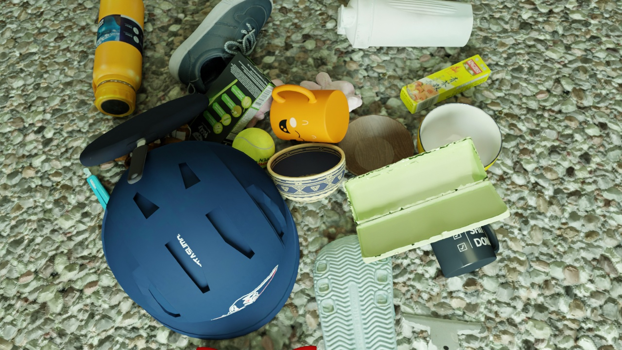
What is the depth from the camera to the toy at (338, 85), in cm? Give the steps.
Opposite edges: (303, 80), (356, 108)
Physical size across the view ~ 9.8 cm
Size in pixels = sqrt((356 - 303)**2 + (108 - 80)**2) = 60 px
Focal length ~ 450 px
Distance = focal length * physical size / size in pixels = 450 * 9.8 / 60 = 73.5 cm
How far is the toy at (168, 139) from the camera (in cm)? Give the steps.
Opposite edges: (120, 164), (190, 129)
Physical size across the view ~ 12.2 cm
Size in pixels = sqrt((190 - 120)**2 + (164 - 129)**2) = 78 px
Distance = focal length * physical size / size in pixels = 450 * 12.2 / 78 = 70.4 cm
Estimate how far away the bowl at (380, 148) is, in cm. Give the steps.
Opposite edges: (344, 154), (409, 131)
Physical size across the view ~ 10.6 cm
Size in pixels = sqrt((409 - 344)**2 + (154 - 131)**2) = 69 px
Distance = focal length * physical size / size in pixels = 450 * 10.6 / 69 = 69.1 cm
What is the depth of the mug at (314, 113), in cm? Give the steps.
Opposite edges: (269, 113), (349, 113)
Physical size across the view ~ 11.9 cm
Size in pixels = 349 - 269 = 80 px
Distance = focal length * physical size / size in pixels = 450 * 11.9 / 80 = 66.9 cm
